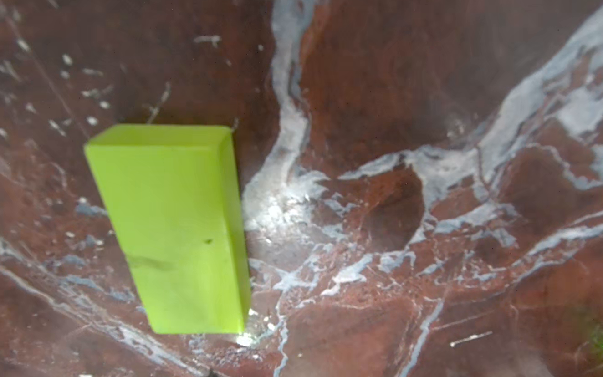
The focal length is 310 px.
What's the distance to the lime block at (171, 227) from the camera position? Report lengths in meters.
0.083 meters, roughly.

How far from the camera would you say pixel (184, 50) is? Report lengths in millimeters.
Approximately 79 millimeters.

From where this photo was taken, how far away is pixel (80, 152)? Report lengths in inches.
About 3.6 inches.

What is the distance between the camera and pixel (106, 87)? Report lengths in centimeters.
Roughly 8.3 centimeters.

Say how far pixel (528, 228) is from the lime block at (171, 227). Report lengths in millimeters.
roughly 112 millimeters

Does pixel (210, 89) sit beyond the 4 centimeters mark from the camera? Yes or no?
yes

